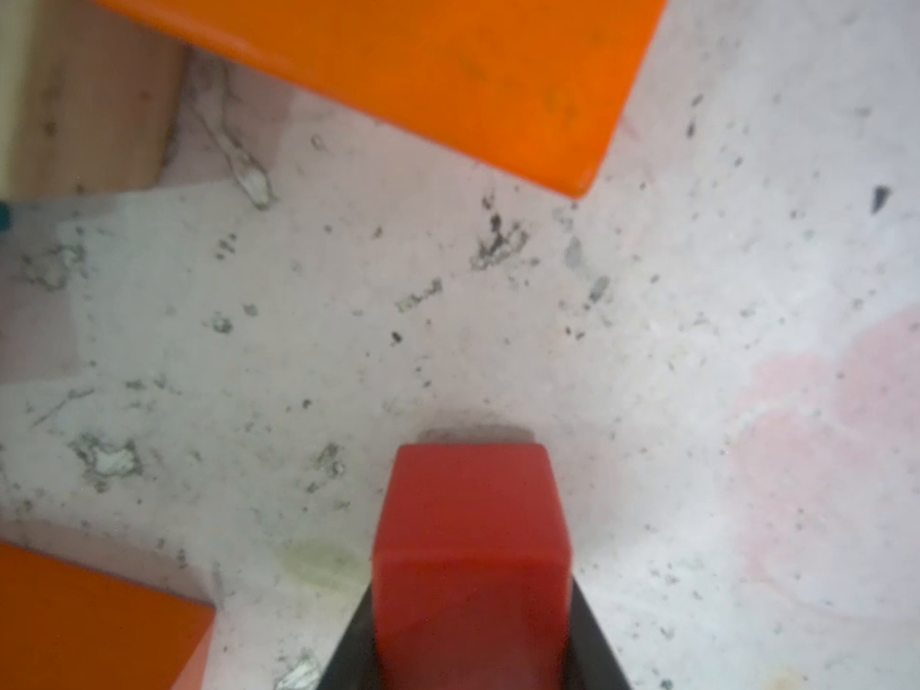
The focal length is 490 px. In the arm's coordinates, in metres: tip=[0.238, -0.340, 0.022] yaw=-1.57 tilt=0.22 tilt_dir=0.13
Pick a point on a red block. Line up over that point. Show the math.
Red block: at (474, 556)
Spot straight below the gripper: (472, 600)
Gap right in the picture ≈ 0.001 m
Gap up in the picture ≈ 0.024 m
Picture right, in the arm's axes = (cos(yaw), sin(yaw)) = (cos(-1.57), sin(-1.57)) = (0.001, -1.000)
Picture up, in the arm's axes = (-sin(yaw), cos(yaw)) = (1.000, 0.001)
Move = gap right · picture right + gap up · picture up = 0.001 · (0.001, -1.000) + 0.024 · (1.000, 0.001) = (0.024, -0.001) m
New position = tip + move = (0.238, -0.340) + (0.024, -0.001) = (0.262, -0.341) m
Length of the move = √(0.024² + (-0.001)²) = 0.024 m
Lined up to begin with (within 0.02 m)? 0.024 ≥ 0.02, so no
